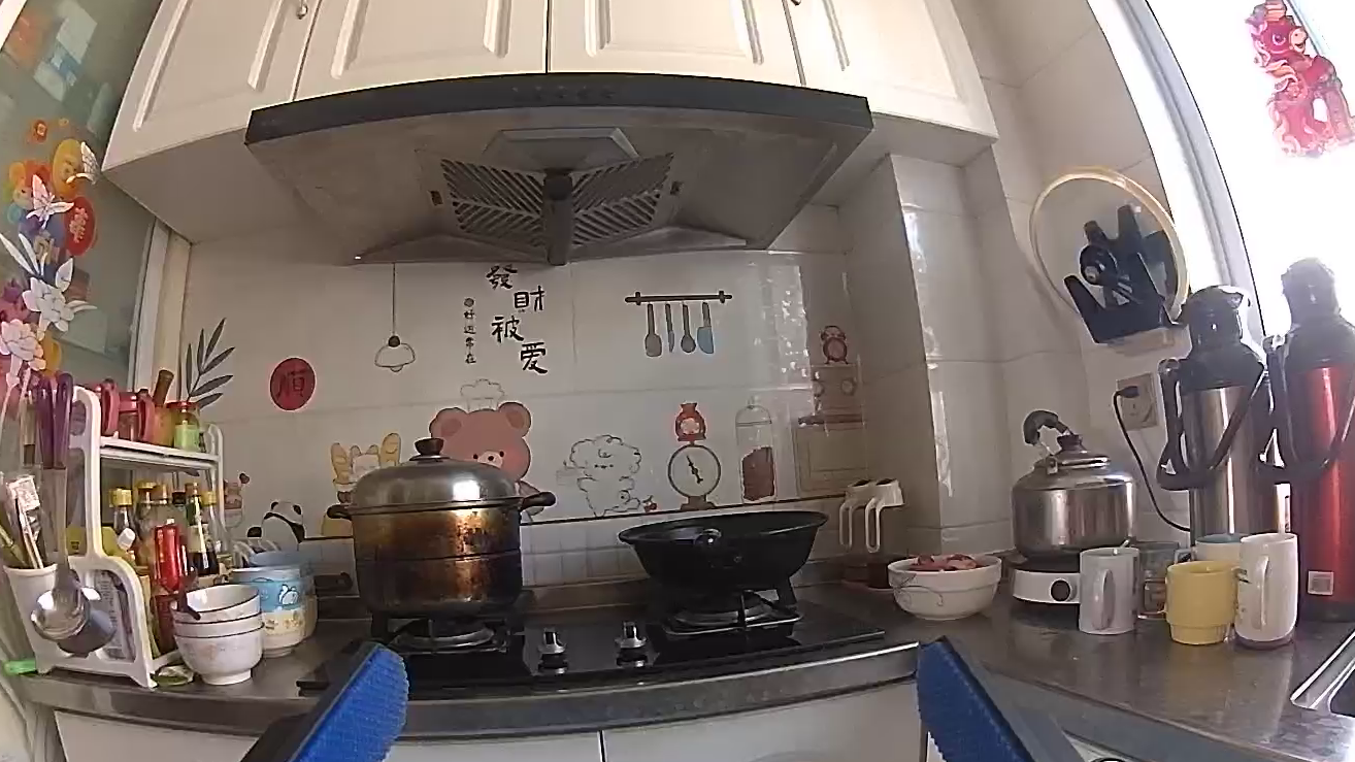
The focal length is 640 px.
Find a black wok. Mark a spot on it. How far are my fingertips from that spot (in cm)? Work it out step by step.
Where the fingertips would meet: pixel (673, 643), depth ≈ 12.9 cm
Black wok: pixel (740, 551), depth ≈ 85.4 cm
Forward = object depth - fingertip depth = 85.4 - 12.9 = 72.5 cm
Right of the fingertips ≈ 9.7 cm
Down from the fingertips ≈ 7.6 cm
Total distance = √(forward² + right² + down²) = √(72.5² + 9.7² + 7.6²) = 73.5 cm
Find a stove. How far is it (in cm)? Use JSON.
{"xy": [660, 639], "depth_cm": 82.4}
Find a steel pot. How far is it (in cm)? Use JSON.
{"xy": [436, 523], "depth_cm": 79.6}
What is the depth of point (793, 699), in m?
0.689
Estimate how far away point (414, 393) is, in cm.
115.1
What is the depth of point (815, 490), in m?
1.279
